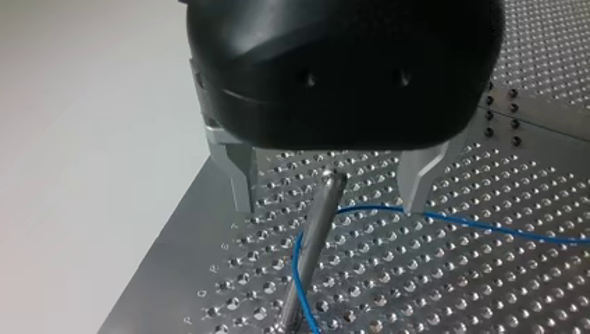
the spot at pixel (80,45) depth estimate (cm) ... 48
farther from viewpoint the spot at pixel (351,169) vs the spot at pixel (28,21) ... spot at pixel (28,21)
distance the spot at pixel (500,109) to the spot at pixel (80,45) (cm) ... 48
real distance the spot at pixel (416,288) to the spot at pixel (28,21) (cm) ... 51
